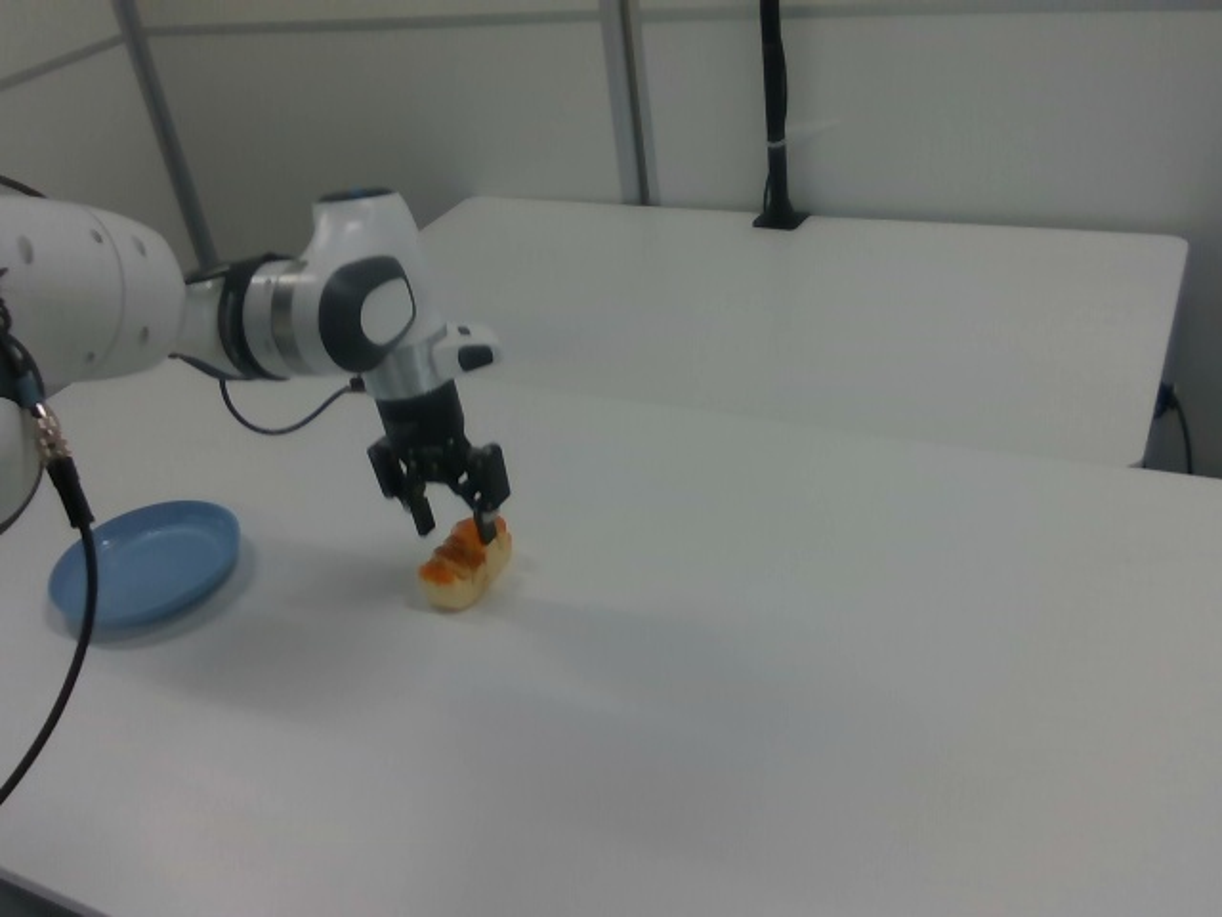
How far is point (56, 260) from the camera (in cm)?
65.1
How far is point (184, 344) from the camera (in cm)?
91.0
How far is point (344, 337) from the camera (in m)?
0.909
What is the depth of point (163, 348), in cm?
73.6
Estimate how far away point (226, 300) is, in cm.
93.3
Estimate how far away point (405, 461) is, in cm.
111.2
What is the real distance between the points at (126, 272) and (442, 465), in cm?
42.9
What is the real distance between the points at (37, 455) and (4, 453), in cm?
2.4
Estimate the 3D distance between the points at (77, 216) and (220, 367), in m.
0.284
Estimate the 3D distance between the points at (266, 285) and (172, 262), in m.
0.189
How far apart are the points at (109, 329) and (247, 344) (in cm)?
24.4
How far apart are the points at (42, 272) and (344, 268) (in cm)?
29.7
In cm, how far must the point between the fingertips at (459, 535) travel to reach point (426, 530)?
3.6
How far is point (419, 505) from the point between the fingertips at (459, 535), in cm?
5.0
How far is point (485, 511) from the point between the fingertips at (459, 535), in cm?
6.2
